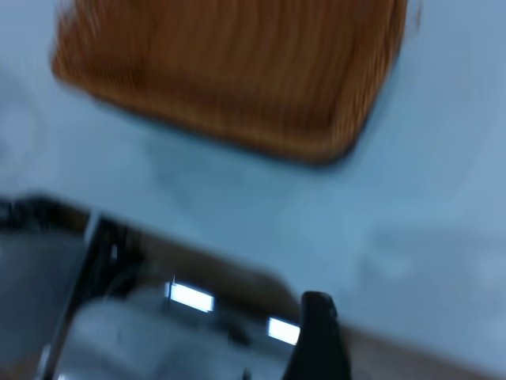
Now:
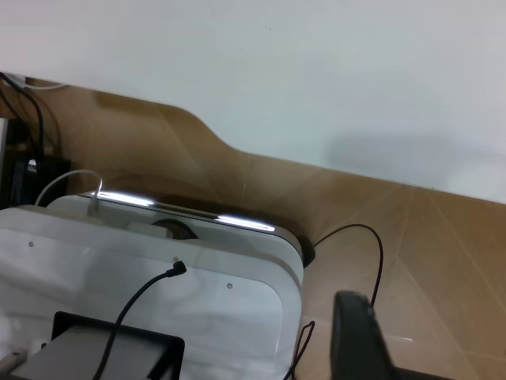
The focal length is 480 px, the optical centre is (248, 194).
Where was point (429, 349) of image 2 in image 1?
out of view
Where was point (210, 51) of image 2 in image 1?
[295, 241]
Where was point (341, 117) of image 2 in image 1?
[385, 304]
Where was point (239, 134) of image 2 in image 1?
hidden
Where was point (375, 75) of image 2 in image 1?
[413, 279]
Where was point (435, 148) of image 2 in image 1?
[454, 340]
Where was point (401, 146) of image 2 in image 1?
[428, 334]
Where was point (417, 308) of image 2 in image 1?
out of view
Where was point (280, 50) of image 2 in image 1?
[345, 249]
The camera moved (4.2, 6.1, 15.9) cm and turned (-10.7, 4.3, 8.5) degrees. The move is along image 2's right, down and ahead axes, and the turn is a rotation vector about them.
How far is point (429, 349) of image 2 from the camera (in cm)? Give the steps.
In image 1: out of view, so can't triangulate
Depth by eye ≈ 123.0 cm
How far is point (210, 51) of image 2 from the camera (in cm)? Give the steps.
In image 1: (295, 241)
Lens distortion: small
Corrected for the turn = (295, 241) rotated by (10.7, -4.3, -8.5) degrees = (259, 147)
Disparity in y = 147 - 51 = 96 px
Pixels from centre = 147 - 194 = -47 px
Depth = (focal length · move down - pixels from centre · move ahead) / disparity = (480 · 6.1 - (-47) · 15.9) / 96 = (2928 - (-747.3)) / 96 = 3675.3 / 96 = 38.3 cm
